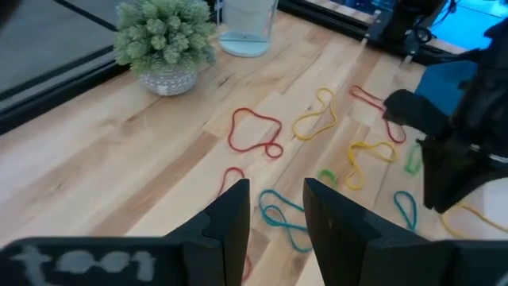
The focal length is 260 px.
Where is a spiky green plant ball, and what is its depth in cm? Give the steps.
Pixel: (167, 28)
Endpoints: (116, 36), (209, 36)
Span in pixels = 209 - 116 = 93 px
True span: about 12.2 cm
Distance from the camera = focal length * true span / span in pixels = 260 * 12.2 / 93 = 34.1 cm
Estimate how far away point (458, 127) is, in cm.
27.0
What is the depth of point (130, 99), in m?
0.399
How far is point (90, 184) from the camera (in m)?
0.301
